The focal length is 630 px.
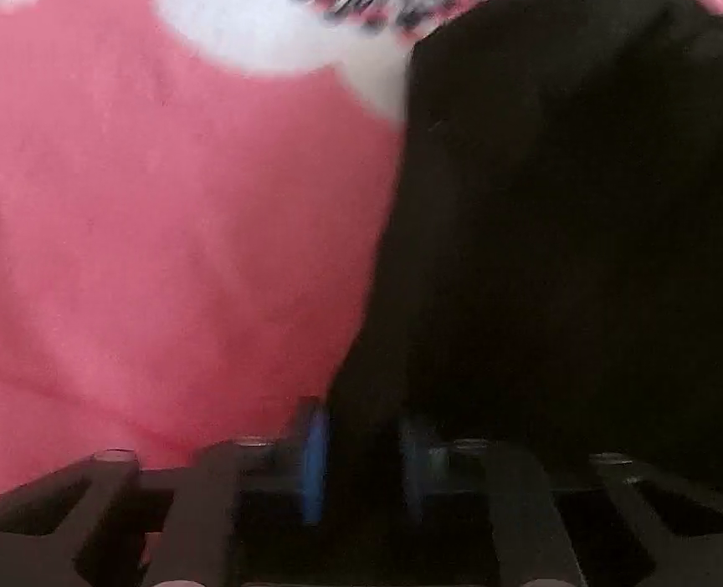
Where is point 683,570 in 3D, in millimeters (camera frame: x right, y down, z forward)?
(37, 32, 61)

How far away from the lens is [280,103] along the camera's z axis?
242 mm

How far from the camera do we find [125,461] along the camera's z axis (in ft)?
0.29

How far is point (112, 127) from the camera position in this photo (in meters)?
0.23

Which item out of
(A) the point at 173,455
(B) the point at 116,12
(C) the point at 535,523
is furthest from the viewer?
(B) the point at 116,12

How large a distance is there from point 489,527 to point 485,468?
1.7cm

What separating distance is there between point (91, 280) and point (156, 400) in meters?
0.05

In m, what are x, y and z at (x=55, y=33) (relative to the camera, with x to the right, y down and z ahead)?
(-0.147, -0.124, 0.260)

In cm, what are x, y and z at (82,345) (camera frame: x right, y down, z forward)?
(-8.3, 1.6, 17.5)

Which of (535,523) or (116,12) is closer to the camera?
(535,523)

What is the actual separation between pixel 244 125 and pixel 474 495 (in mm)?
186

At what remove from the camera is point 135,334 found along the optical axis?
0.18m

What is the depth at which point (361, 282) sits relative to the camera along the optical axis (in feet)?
0.66

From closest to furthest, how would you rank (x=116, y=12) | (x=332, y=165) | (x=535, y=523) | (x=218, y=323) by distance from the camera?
(x=535, y=523) → (x=218, y=323) → (x=332, y=165) → (x=116, y=12)

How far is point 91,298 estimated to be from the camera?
0.609ft

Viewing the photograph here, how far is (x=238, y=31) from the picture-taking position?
265mm

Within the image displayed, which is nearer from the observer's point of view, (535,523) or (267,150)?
(535,523)

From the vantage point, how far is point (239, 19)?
0.27 m

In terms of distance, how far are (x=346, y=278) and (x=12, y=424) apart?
112 millimetres

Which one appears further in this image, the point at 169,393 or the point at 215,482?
the point at 169,393

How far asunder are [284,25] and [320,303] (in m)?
0.15

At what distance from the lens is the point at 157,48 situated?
255mm

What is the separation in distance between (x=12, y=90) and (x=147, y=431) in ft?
0.57
